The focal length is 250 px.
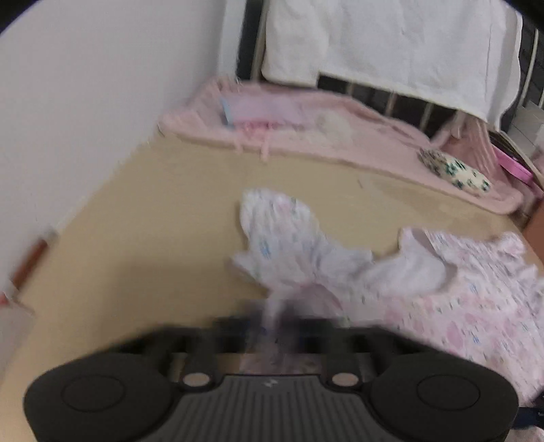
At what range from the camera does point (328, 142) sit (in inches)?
15.85

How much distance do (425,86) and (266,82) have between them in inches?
16.69

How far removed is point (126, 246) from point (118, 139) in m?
0.19

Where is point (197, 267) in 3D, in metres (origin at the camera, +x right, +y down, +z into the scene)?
(-0.060, 0.016, 0.199)

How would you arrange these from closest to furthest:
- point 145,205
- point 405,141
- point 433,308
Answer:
point 433,308, point 145,205, point 405,141

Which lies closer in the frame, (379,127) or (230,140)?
(230,140)

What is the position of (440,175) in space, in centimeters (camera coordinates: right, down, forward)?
(35.6, -15.1, 43.7)

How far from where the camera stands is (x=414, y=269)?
226 mm

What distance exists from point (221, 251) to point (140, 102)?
0.29 meters

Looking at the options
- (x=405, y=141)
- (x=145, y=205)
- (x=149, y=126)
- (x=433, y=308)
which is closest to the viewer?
(x=433, y=308)

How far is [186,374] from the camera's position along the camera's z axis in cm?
6.0

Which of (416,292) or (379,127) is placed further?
(379,127)

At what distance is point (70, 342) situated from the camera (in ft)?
0.41

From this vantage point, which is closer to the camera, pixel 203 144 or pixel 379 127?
pixel 203 144

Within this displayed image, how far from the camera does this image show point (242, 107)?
413 mm

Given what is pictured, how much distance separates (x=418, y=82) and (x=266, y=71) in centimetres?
39.4

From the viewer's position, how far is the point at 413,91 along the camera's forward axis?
492 millimetres

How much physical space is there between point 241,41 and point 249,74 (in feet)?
0.41

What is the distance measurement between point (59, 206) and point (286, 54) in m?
0.55

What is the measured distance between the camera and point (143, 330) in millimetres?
150

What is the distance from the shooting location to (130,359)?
0.06 metres

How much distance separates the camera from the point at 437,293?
21.0cm

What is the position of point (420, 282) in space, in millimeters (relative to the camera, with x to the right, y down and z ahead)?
(144, 34, 216)
